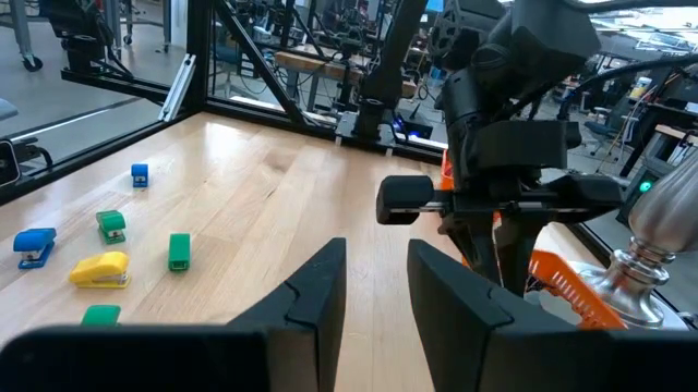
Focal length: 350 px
<question>how far is the hand from the yellow stapler at (101, 268) at the finger tips
Round it. Tell me briefly.</question>
<answer>10 inches, roughly.</answer>
